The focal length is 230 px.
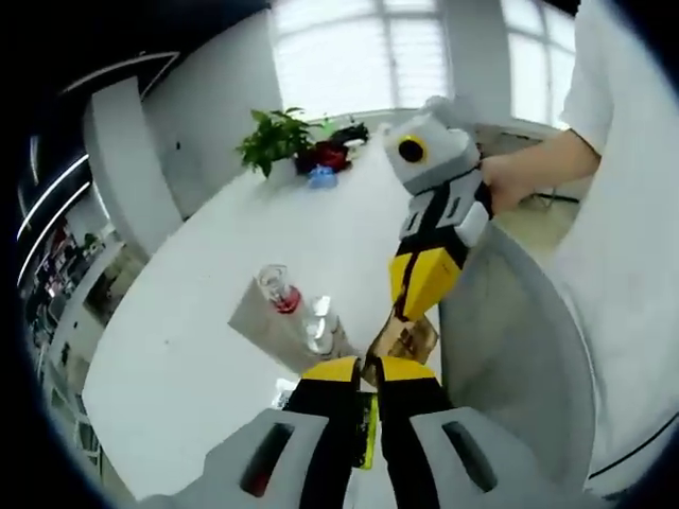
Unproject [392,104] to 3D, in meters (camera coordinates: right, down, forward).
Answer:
(0.294, -1.531, 1.790)

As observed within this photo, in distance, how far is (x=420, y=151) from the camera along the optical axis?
0.171 meters

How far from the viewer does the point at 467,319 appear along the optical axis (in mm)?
318

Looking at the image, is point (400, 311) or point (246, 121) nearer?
point (400, 311)

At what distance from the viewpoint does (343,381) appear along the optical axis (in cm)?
8.6

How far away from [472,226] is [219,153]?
3001 mm

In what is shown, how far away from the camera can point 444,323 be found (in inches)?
13.58

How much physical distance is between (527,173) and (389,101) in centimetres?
216.3

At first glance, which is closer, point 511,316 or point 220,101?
point 511,316

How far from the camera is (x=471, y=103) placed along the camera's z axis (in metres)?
1.574

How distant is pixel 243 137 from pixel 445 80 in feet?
7.369

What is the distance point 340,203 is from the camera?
0.712 metres

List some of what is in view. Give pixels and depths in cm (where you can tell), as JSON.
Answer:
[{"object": "small clear-capped bottle", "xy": [319, 329]}, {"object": "potted plant", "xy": [274, 138], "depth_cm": 82.2}, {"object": "red collar", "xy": [289, 302], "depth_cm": 25.9}, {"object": "white table", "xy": [191, 350], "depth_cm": 35.2}, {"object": "crinkled brown packet", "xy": [405, 339], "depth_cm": 13.7}, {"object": "dark green sachet", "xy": [367, 440], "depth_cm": 22.4}]

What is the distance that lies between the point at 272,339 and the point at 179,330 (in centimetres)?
39.3

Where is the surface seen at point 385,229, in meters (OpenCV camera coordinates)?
(0.060, -0.081, 0.564)

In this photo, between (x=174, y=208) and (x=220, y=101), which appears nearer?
(x=220, y=101)

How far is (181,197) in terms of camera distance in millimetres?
2454

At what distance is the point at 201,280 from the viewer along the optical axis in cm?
52.4
